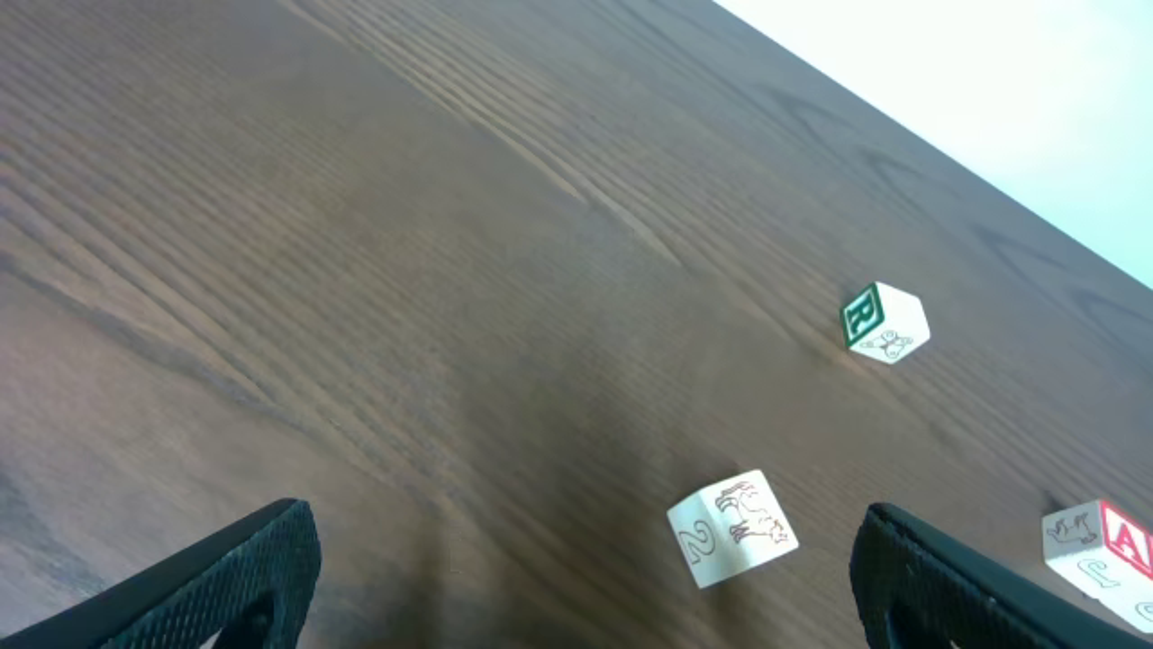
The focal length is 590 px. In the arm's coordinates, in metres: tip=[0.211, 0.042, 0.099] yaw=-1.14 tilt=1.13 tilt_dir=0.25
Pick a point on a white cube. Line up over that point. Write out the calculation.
White cube: at (1099, 547)
Where the gripper would land: (446, 636)
Gap right in the image ≈ 0.292 m
Gap up in the image ≈ 0.051 m
Image right, in the arm's axes = (cos(yaw), sin(yaw)) = (cos(-1.14), sin(-1.14)) = (0.418, -0.909)
Image up, in the arm's axes = (-sin(yaw), cos(yaw)) = (0.909, 0.418)
Move = gap right · image right + gap up · image up = 0.292 · (0.418, -0.909) + 0.051 · (0.909, 0.418) = (0.168, -0.244) m
New position = tip + move = (0.211, 0.042) + (0.168, -0.244) = (0.379, -0.202) m
Length of the move = √(0.168² + (-0.244)²) = 0.296 m
Lined up before moving (within 0.02 m)? 0.296 ≥ 0.02, so no
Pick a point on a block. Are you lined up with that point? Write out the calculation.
Block: at (734, 534)
Where the gripper would land: (446, 636)
Gap right in the image ≈ 0.091 m
Gap up in the image ≈ 0.034 m
Image right, in the arm's axes = (cos(yaw), sin(yaw)) = (cos(-1.14), sin(-1.14)) = (0.418, -0.909)
Image up, in the arm's axes = (-sin(yaw), cos(yaw)) = (0.909, 0.418)
Move = gap right · image right + gap up · image up = 0.091 · (0.418, -0.909) + 0.034 · (0.909, 0.418) = (0.069, -0.069) m
New position = tip + move = (0.211, 0.042) + (0.069, -0.069) = (0.280, -0.027) m
Length of the move = √(0.069² + (-0.069)²) = 0.098 m
Lined up (within 0.02 m)? 0.098 ≥ 0.02, so no
